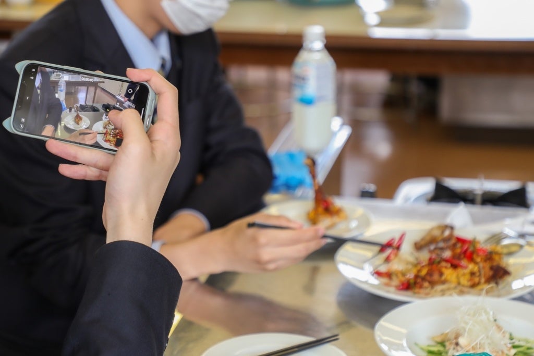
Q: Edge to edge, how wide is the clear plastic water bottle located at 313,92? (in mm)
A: 70
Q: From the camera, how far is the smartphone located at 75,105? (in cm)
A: 118.0
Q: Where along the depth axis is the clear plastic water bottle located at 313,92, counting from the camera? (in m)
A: 1.715
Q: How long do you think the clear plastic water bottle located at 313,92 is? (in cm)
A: 21.3
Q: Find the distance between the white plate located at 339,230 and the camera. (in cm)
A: 146.4
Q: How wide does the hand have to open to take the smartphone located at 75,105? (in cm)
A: 8.4
